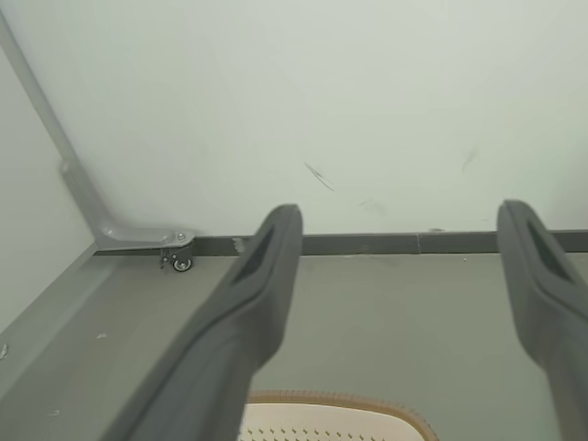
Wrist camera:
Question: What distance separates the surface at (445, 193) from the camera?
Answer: 85.3 cm

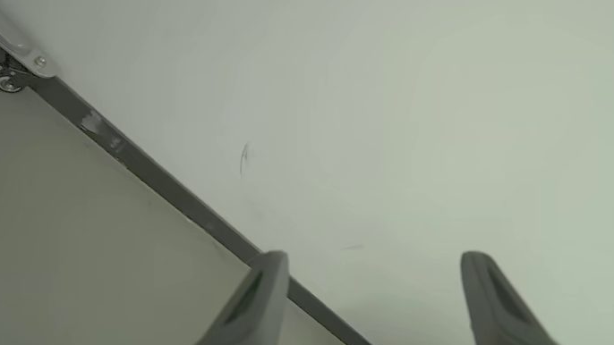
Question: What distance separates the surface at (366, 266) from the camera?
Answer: 92.1 cm

